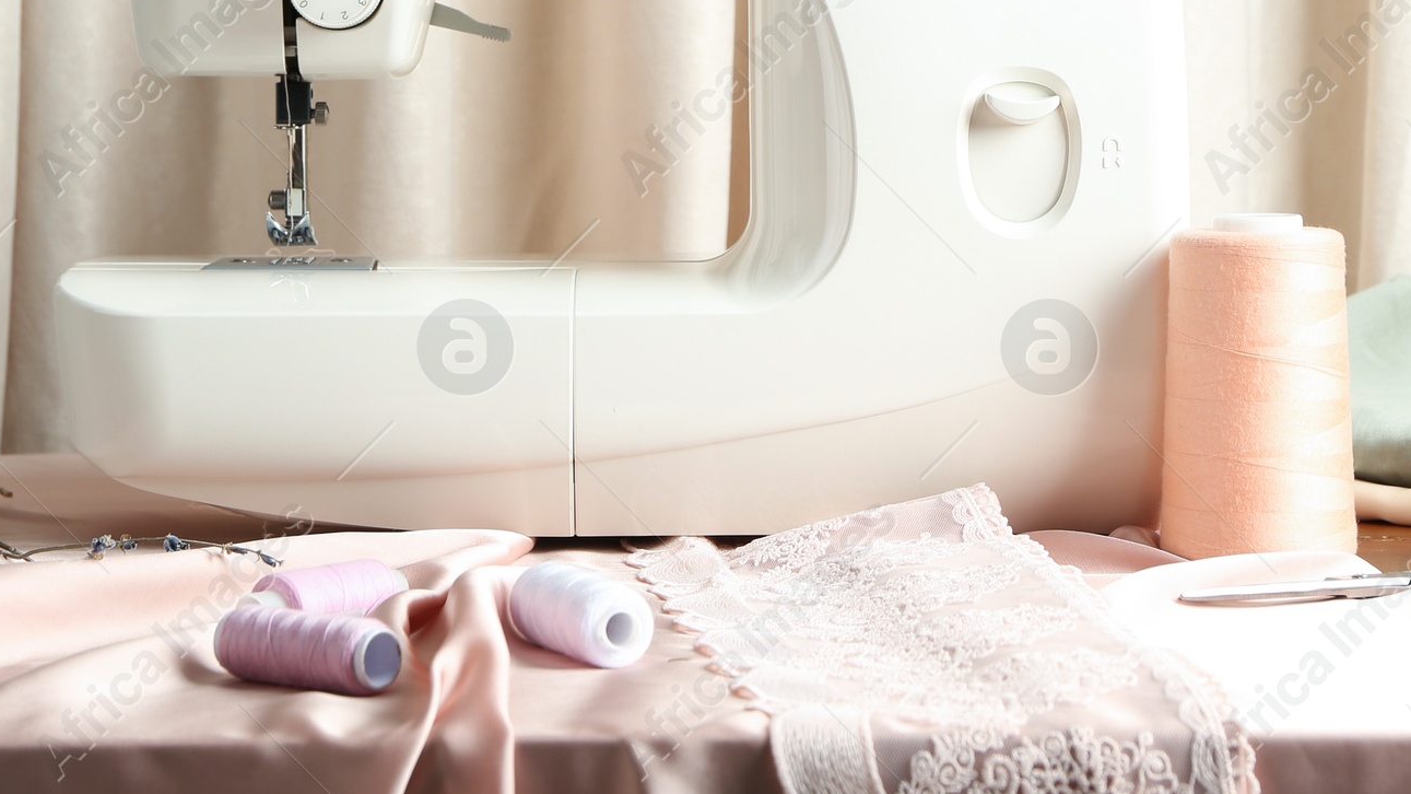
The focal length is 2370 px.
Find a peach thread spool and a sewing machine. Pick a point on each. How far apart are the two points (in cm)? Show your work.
Peach thread spool: at (1256, 390), depth ≈ 73.9 cm
Sewing machine: at (853, 65), depth ≈ 79.0 cm
Gap in the image plane ≈ 16.0 cm
Depth gap = 79.0 − 73.9 = 5.1 cm
Straight-line distance = √(gap in the image plane² + depth gap²) = √(16.0² + 5.1²) = 16.8 cm
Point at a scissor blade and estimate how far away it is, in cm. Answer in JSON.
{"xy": [1303, 590], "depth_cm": 68.5}
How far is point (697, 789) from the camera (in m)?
0.587
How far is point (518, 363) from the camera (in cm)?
76.6
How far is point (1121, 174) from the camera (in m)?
0.788
